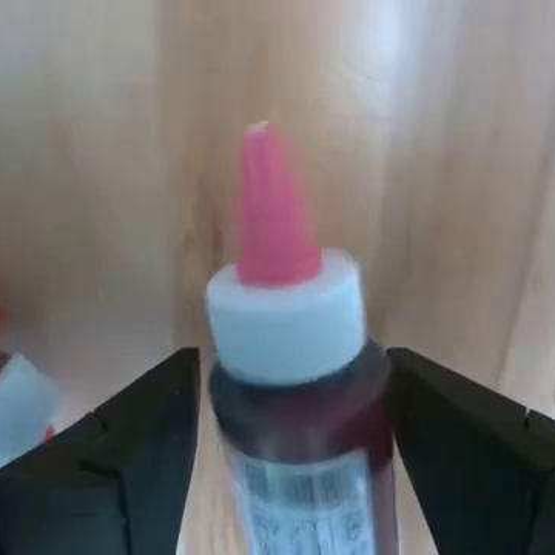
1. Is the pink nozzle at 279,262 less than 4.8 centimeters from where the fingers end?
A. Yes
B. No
A.
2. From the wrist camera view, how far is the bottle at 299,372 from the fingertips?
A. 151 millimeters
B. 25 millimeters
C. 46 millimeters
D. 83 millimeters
B.
